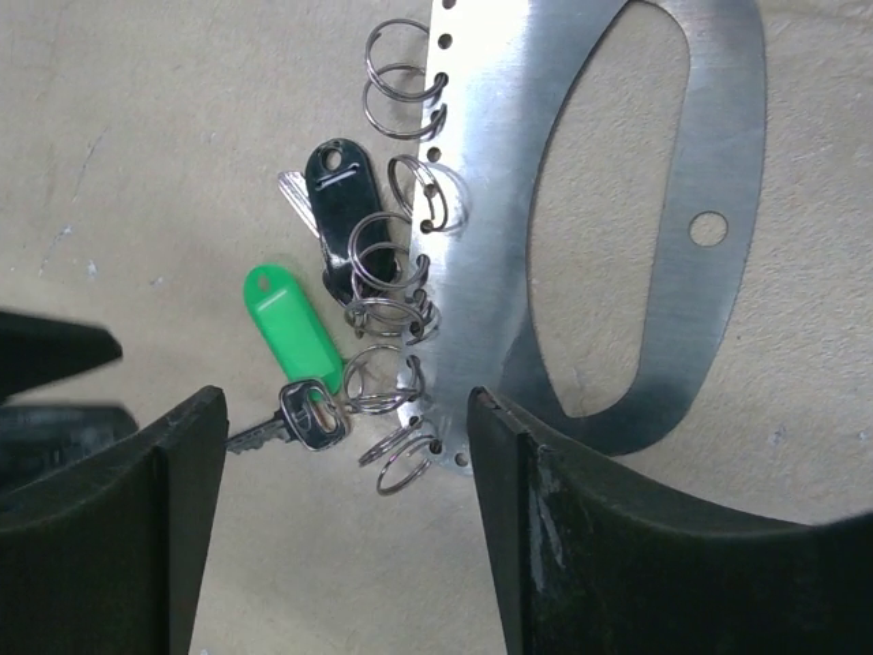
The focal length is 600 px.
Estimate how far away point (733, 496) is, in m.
0.144
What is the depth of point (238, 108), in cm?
19.8
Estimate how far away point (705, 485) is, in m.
0.146
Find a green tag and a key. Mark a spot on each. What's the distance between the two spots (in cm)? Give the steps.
Green tag: at (280, 307), depth ≈ 19.0 cm
Key: at (296, 423), depth ≈ 20.1 cm
Difference across the image ≈ 3.9 cm
Depth difference = 20.1 - 19.0 = 1.1 cm
Distance = sqrt(difference across the image^2 + depth difference^2) = sqrt(3.9^2 + 1.1^2) = 4.1 cm
